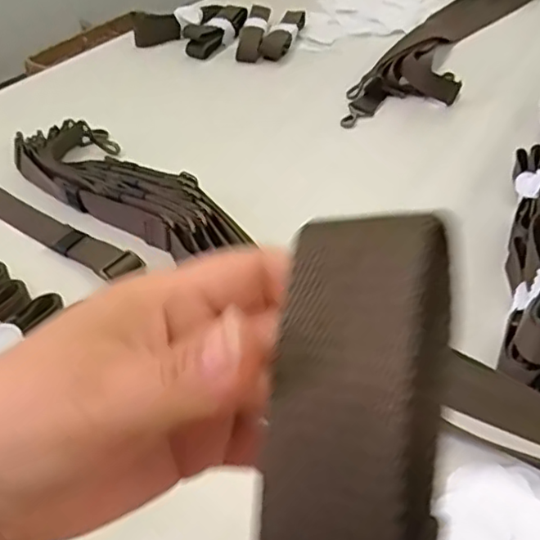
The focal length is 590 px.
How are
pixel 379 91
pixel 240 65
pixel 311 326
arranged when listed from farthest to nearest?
1. pixel 240 65
2. pixel 379 91
3. pixel 311 326

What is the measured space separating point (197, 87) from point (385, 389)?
96.3 centimetres

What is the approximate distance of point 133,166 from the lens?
2.339 ft

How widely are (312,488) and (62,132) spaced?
0.74m

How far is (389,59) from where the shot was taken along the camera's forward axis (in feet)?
3.18

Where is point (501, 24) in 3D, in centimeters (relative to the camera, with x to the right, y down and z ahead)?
(45.3, -48.3, 117.9)

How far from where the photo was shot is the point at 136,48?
1051mm

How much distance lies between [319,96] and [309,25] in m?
0.29

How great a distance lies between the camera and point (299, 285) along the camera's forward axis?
14.3 centimetres

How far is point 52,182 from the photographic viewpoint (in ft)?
2.26

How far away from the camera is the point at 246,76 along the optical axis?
1.01m

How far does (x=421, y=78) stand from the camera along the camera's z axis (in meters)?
0.94

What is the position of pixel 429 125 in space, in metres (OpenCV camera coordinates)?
(0.238, -0.215, 0.892)

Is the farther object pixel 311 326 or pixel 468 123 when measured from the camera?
pixel 468 123

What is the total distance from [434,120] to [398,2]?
19.56 inches

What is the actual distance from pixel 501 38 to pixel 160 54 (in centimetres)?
64.0

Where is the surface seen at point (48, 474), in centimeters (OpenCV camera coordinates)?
(-6.0, 5.5, 16.0)

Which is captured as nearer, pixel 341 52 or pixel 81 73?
pixel 81 73

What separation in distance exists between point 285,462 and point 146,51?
3.408ft

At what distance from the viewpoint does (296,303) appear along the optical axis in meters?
0.14

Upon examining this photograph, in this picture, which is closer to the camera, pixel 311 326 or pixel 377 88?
pixel 311 326

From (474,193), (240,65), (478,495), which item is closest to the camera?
(478,495)

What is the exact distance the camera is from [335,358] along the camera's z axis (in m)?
0.13
